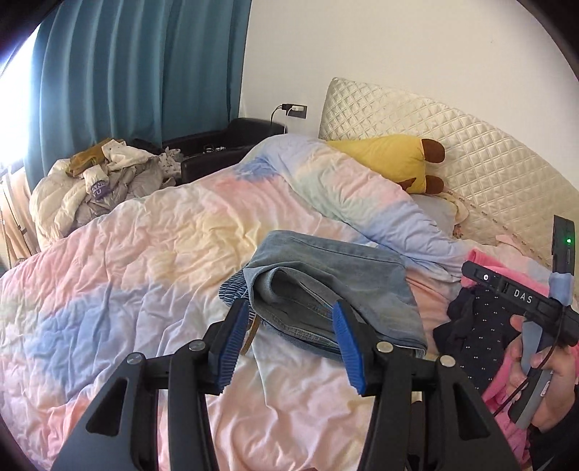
### Estimate depth: the plugged-in charger @ [295, 109]. I need it in centimetres. Roughly is fine.
101 centimeters

### depth of the spot at [338, 230]
I need it in centimetres. Roughly is fine.
56 centimeters

### Nearer to camera: the spot at [450, 256], or the spot at [319, 402]?
the spot at [319, 402]

